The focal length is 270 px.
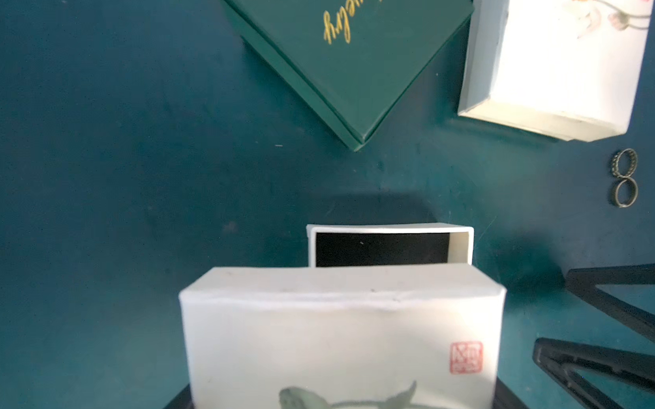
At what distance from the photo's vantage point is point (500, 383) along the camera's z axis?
0.07 m

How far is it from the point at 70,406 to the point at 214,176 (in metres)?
0.14

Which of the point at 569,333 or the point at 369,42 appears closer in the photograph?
the point at 369,42

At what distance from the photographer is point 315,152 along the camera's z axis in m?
0.15

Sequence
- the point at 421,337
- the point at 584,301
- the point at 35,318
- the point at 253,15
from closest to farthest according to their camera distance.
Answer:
the point at 421,337 → the point at 253,15 → the point at 35,318 → the point at 584,301

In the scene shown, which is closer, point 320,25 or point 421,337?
point 421,337

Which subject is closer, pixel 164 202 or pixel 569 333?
pixel 164 202

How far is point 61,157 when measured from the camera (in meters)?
0.14

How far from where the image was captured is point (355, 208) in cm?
15.8

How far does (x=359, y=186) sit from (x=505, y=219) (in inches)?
3.98

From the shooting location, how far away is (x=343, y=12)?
118 mm

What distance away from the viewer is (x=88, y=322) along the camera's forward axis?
5.75 inches

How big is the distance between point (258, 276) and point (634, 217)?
0.26 meters

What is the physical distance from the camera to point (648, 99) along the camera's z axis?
0.573 feet

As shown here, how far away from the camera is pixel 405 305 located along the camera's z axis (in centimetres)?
6.2

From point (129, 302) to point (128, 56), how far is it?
4.72 inches

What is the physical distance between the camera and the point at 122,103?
0.14m

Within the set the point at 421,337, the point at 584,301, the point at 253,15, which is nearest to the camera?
the point at 421,337

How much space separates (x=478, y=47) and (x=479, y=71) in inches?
0.59

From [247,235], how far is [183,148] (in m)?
0.06

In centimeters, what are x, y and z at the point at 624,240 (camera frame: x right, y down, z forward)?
(21.6, 2.4, 17.9)

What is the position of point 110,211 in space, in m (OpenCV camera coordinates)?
(-0.112, 0.004, 0.144)

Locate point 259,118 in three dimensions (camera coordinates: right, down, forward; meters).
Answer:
(-0.037, -0.044, 0.150)
